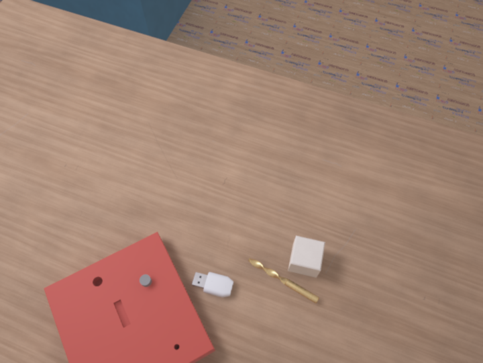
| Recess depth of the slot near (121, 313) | 0.3 centimeters |
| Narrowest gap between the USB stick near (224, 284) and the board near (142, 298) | 0.7 centimeters |
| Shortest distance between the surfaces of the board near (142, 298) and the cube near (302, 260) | 9.2 centimeters |
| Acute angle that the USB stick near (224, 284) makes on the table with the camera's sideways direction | 15 degrees |
